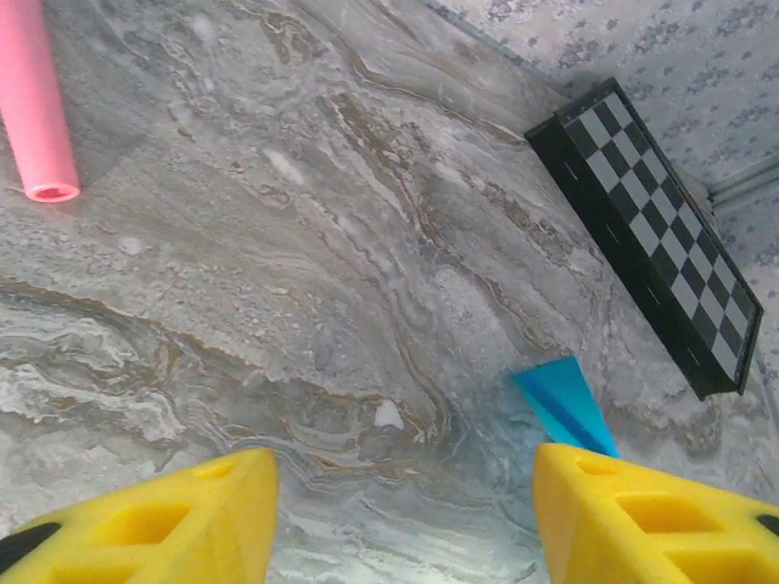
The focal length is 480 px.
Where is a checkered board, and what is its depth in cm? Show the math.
Position in the image: (657, 232)
Edge pixels: (568, 105), (747, 374)
Span in the image = √((747 - 568)² + (374 - 105)²) = 323 px
True span ≈ 35.3 cm
Distance = focal length × true span / span in the image = 480 × 35.3 / 323 = 52.5 cm
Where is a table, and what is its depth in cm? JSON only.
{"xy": [306, 243], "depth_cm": 31.4}
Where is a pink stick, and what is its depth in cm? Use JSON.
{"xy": [37, 99], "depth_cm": 22.5}
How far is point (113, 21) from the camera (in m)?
0.29
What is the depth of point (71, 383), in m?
0.22
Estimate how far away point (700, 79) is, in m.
0.59
